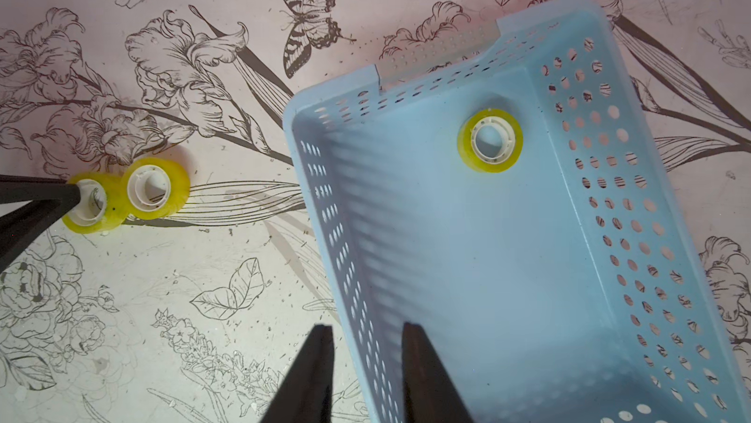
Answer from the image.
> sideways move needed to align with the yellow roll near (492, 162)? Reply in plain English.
For the yellow roll near (492, 162): 10.0 centimetres right.
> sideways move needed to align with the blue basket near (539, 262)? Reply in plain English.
For the blue basket: 14.6 centimetres right.
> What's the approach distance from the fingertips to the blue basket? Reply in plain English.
14.6 centimetres forward.
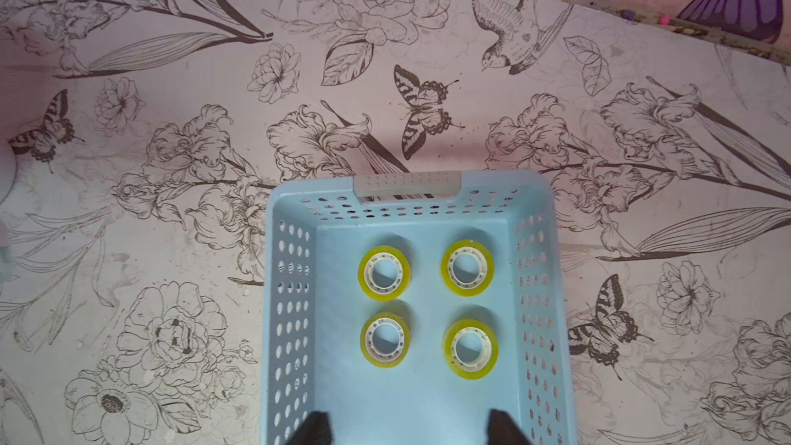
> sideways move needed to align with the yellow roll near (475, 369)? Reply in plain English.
For the yellow roll near (475, 369): 5.8 centimetres right.
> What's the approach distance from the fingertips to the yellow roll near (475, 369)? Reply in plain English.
14.1 centimetres forward.
